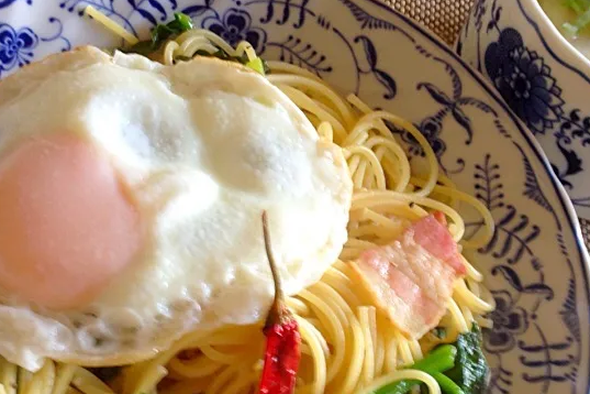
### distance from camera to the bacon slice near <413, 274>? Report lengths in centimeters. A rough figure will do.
Roughly 32 centimeters from the viewpoint.

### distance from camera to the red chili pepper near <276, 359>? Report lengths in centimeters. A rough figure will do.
Roughly 28 centimeters from the viewpoint.

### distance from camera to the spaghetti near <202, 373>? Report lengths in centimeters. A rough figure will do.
Roughly 30 centimeters from the viewpoint.

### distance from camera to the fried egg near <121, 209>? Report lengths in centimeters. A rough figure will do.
Roughly 27 centimeters from the viewpoint.

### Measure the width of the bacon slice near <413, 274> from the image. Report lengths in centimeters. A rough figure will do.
I'd estimate 3 centimeters.

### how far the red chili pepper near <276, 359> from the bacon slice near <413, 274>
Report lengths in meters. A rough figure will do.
Around 0.06 meters, point to point.

